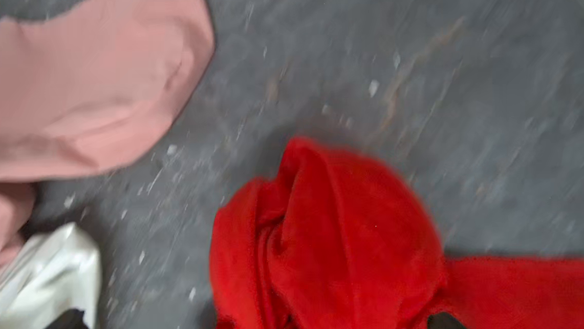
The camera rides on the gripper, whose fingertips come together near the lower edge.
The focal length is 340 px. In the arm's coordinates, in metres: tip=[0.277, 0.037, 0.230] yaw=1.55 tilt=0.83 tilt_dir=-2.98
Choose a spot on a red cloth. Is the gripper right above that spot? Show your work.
Red cloth: at (332, 275)
Going straight down, the gripper lands at: (294, 291)
Error right in the picture ≈ 0.022 m
Error up in the picture ≈ 0.007 m
Picture right, in the arm's axes = (cos(yaw), sin(yaw)) = (cos(1.55), sin(1.55)) = (0.021, 1.000)
Picture up, in the arm's axes = (-sin(yaw), cos(yaw)) = (-1.000, 0.021)
Move = error right × picture right + error up × picture up = 0.022 × (0.021, 1.000) + 0.007 × (-1.000, 0.021) = (-0.007, 0.022) m
Goal = tip + move = (0.277, 0.037) + (-0.007, 0.022) = (0.270, 0.059) m
Distance to move = √((-0.007)² + 0.022²) = 0.023 m
Lined up (within 0.02 m)? 0.023 ≥ 0.02, so no
